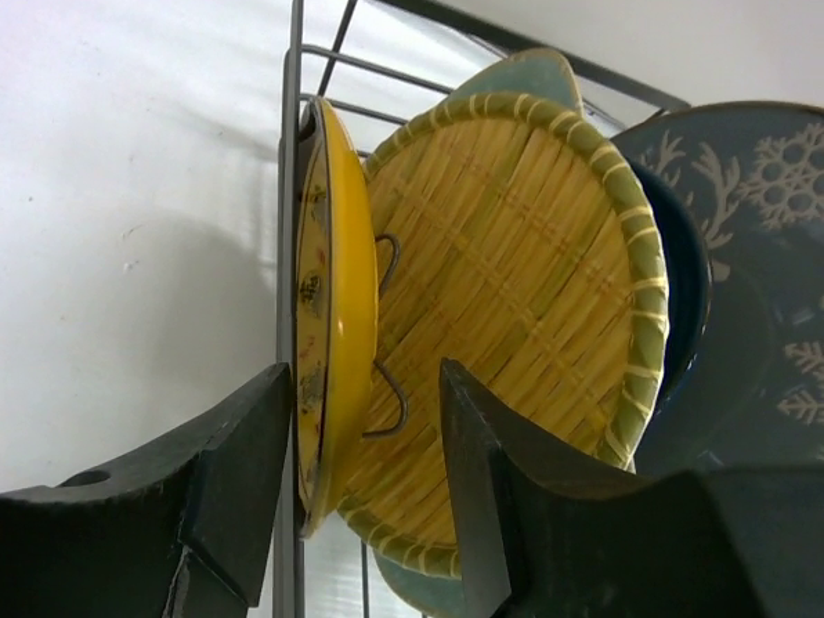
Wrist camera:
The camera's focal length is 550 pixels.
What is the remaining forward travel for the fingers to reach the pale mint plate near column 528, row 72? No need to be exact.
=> 5 inches
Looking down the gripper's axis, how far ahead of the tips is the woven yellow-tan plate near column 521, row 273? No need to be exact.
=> 2 inches
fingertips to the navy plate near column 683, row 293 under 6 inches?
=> yes
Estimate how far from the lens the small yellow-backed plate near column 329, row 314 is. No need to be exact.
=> 5 inches
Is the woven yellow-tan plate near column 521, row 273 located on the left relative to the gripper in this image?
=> no
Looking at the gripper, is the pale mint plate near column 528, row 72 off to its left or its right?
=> right
